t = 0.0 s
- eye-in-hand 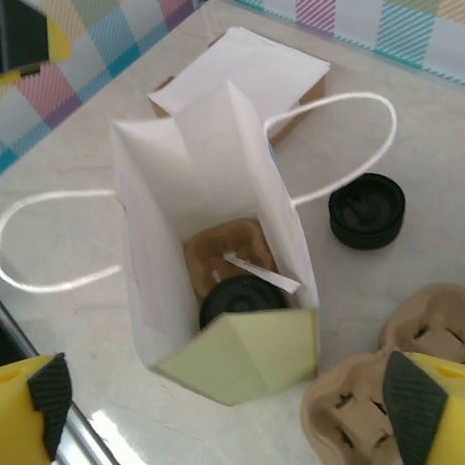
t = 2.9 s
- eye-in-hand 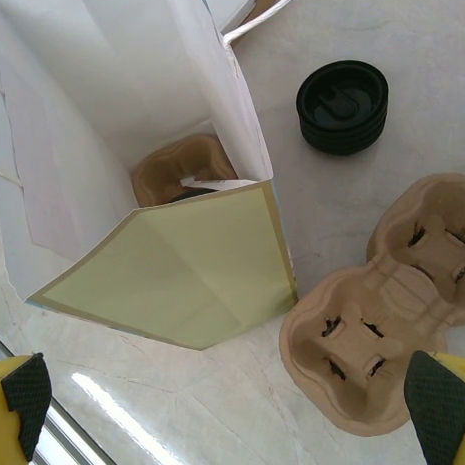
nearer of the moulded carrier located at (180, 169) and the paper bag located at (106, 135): paper bag
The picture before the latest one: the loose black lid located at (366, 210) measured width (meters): 0.086
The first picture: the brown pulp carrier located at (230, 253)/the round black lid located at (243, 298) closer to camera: round black lid
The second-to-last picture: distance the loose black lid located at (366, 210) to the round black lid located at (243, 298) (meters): 0.217
